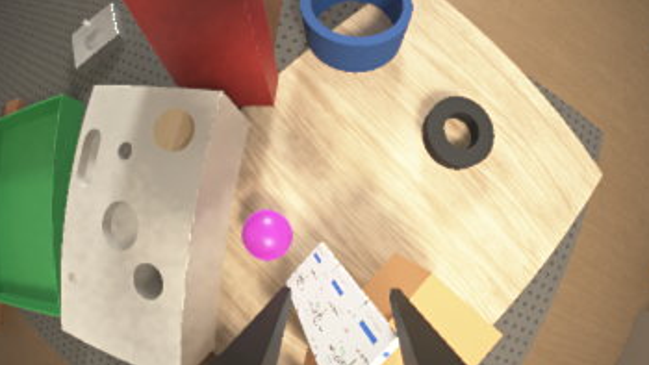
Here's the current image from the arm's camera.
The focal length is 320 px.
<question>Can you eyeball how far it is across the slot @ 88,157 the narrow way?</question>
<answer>Approximately 20 millimeters</answer>
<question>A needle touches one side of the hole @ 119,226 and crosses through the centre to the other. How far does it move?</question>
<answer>Approximately 35 millimeters</answer>
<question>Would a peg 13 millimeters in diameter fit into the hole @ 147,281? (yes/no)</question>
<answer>Yes</answer>
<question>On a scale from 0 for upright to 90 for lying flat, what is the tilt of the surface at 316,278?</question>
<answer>Approximately 24 degrees</answer>
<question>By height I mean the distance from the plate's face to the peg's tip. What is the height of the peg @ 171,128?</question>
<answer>Approximately 7 millimeters</answer>
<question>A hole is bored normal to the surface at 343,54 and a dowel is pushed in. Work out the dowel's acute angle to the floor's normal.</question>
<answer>Approximately 90 degrees</answer>
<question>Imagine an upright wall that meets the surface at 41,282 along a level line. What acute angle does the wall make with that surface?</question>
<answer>Approximately 90 degrees</answer>
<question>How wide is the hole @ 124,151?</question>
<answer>Approximately 14 millimeters</answer>
